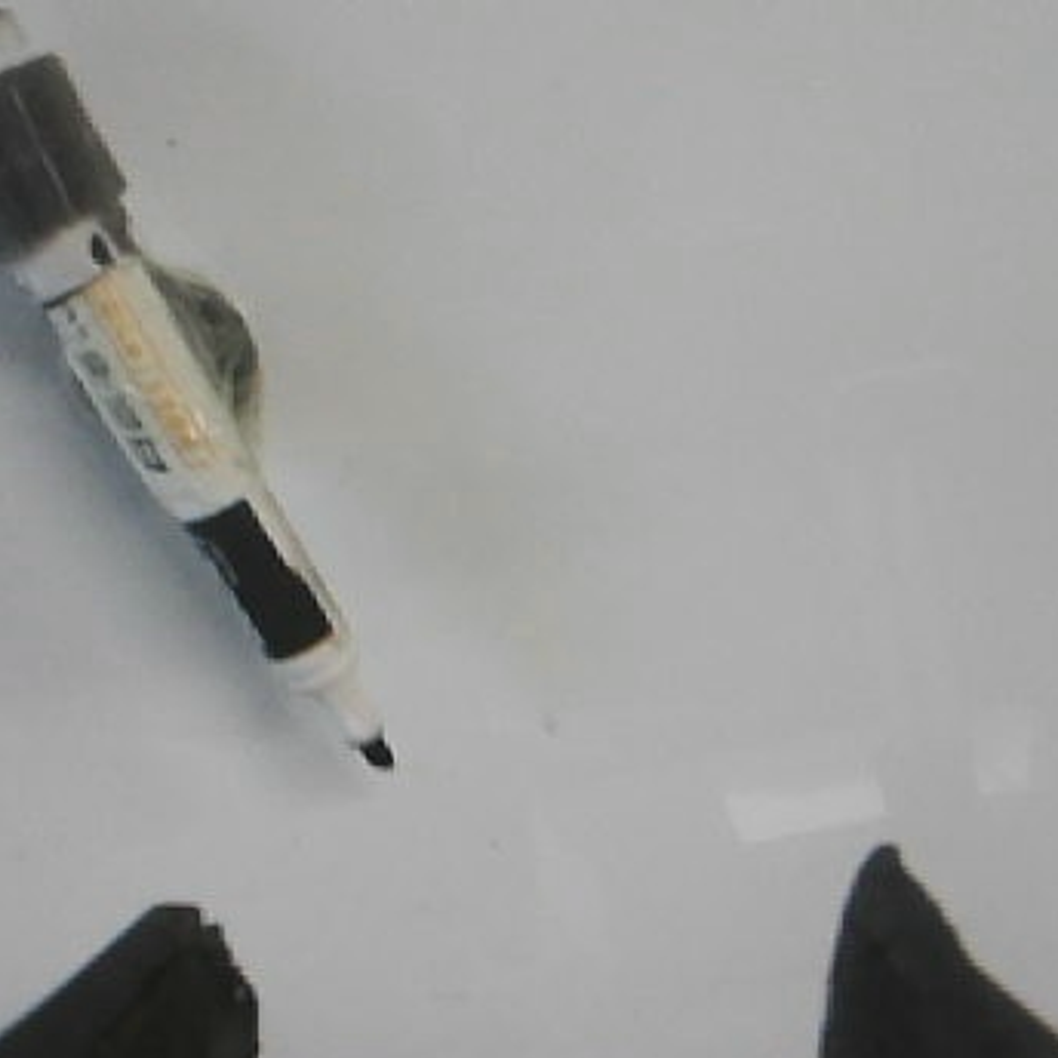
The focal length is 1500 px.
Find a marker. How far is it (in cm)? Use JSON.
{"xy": [155, 346], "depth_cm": 22.9}
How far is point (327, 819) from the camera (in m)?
0.303
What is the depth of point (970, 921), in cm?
34.3
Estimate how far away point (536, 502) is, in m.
0.278
